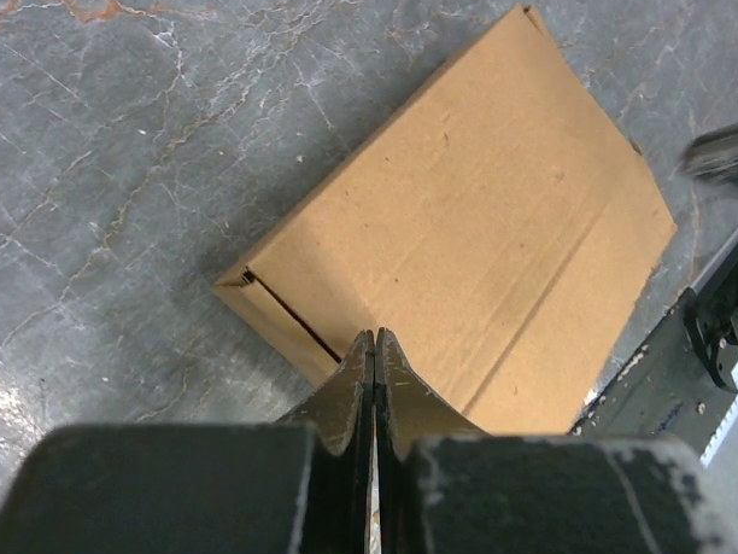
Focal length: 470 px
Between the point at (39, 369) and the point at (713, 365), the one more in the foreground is the point at (39, 369).
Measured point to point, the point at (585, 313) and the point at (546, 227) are 4.1cm apart.
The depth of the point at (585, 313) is 20.0cm.
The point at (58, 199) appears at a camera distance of 16.6cm.
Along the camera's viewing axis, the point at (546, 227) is 19.5cm out.
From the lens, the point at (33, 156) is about 16.3cm away.
